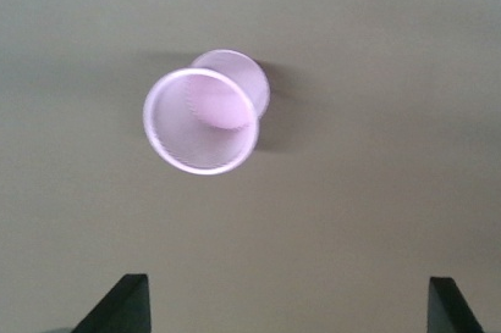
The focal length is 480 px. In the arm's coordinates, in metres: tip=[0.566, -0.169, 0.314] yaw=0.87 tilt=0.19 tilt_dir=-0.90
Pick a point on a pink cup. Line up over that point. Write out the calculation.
Pink cup: at (201, 120)
Spot straight below the gripper: (320, 102)
Gap right in the image ~ -0.120 m
Gap up in the image ~ -0.015 m
Image right, in the arm's axes = (cos(yaw), sin(yaw)) = (cos(0.87), sin(0.87)) = (0.645, 0.764)
Image up, in the arm's axes = (-sin(yaw), cos(yaw)) = (-0.764, 0.645)
Move = gap right * image right + gap up * image up = -0.120 * (0.645, 0.764) + (-0.015) * (-0.764, 0.645) = (-0.066, -0.101) m
Goal = tip + move = (0.566, -0.169) + (-0.066, -0.101) = (0.500, -0.270) m
Length of the move = sqrt((-0.066)**2 + (-0.101)**2) = 0.121 m
Already lined up (within 0.02 m)? 0.121 >= 0.02, so no
